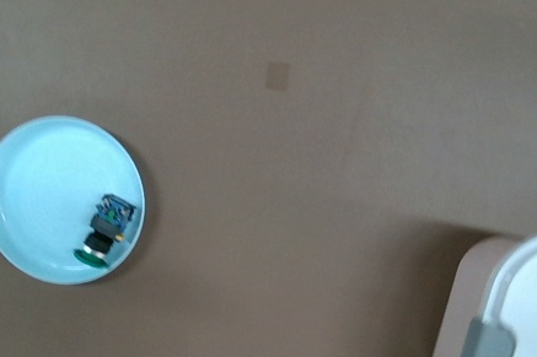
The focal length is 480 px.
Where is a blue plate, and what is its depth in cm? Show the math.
Position in the image: (39, 182)
Endpoints: (2, 140), (122, 260)
Span in pixels = √((122 - 2)² + (260 - 140)²) = 170 px
Real span ≈ 18.7 cm
Depth = focal length × real span / span in pixels = 480 × 18.7 / 170 = 52.8 cm
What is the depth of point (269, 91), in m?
0.518
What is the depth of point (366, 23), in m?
0.505
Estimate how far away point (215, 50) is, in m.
0.515
